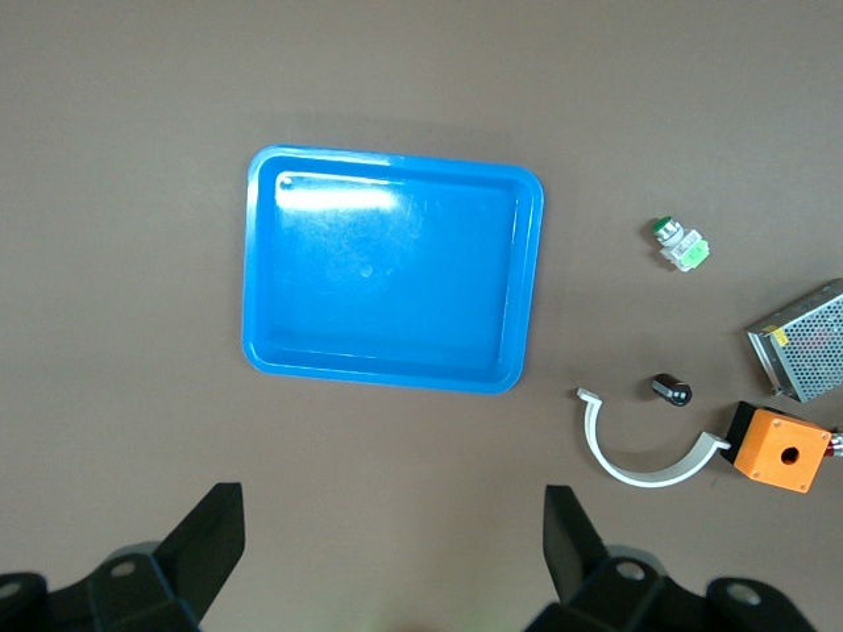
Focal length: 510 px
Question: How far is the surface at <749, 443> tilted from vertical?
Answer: 5 deg.

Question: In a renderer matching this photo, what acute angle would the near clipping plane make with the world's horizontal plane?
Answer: 9 deg.

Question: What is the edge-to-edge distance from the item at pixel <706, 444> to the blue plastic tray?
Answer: 0.076 m.

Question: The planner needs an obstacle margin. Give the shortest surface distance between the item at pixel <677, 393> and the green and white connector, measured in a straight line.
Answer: 0.127 m.

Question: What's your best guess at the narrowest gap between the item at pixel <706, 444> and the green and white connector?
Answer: 0.171 m.

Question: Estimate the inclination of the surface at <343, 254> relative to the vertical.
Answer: 90 deg.

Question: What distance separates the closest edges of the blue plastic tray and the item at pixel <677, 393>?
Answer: 0.163 m.

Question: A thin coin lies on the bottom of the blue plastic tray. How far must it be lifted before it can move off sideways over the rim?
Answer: 0.027 m.

